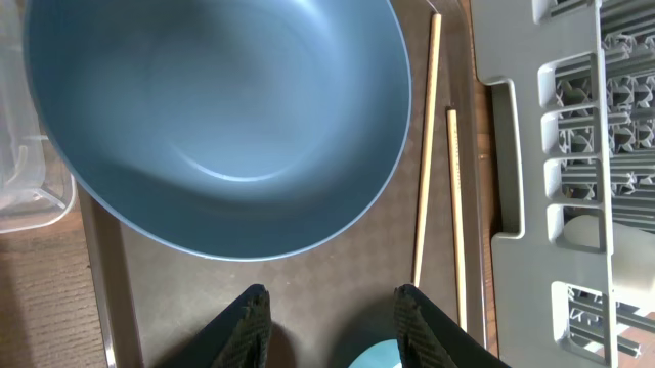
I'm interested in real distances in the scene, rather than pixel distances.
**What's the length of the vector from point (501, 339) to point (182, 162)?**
35.5 cm

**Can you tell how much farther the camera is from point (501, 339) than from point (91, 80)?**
18.2 cm

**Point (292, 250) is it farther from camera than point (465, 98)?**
No

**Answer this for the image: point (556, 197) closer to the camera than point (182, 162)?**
No

